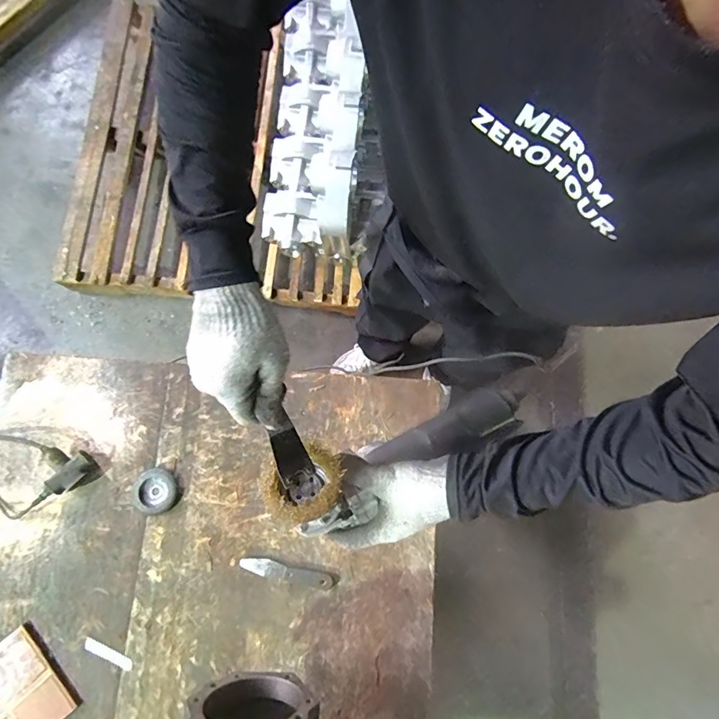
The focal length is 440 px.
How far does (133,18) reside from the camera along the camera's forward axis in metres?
1.505

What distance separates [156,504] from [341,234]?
2.592ft

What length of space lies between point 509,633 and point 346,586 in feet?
2.372

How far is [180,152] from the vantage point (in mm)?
335

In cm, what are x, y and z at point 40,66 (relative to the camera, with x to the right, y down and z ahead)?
(-119.8, -109.9, 164.4)

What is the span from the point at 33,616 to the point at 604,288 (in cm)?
109.8

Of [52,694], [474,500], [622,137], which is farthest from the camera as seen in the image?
[52,694]

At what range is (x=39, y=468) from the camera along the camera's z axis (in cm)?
89.6

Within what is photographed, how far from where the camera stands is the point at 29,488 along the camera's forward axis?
35.10 inches

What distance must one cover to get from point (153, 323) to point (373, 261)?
1.049 m

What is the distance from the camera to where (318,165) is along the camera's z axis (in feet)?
3.581

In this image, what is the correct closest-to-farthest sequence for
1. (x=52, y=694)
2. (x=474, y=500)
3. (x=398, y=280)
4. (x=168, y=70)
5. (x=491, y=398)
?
(x=168, y=70) < (x=474, y=500) < (x=491, y=398) < (x=398, y=280) < (x=52, y=694)

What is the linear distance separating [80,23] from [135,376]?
1.505m

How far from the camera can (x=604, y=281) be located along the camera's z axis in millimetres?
321

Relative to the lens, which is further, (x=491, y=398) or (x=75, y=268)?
(x=75, y=268)

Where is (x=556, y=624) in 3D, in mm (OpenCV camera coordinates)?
(584, 787, 1300)

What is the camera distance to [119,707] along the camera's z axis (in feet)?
2.608

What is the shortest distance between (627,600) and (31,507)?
1.587 m

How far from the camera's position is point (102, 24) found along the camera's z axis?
1568 mm

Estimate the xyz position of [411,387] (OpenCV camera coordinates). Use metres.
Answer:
(0.109, 0.058, 0.918)

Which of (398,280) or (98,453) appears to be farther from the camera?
(98,453)

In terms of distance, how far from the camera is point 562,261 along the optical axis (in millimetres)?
324

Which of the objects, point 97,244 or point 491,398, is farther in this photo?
point 97,244
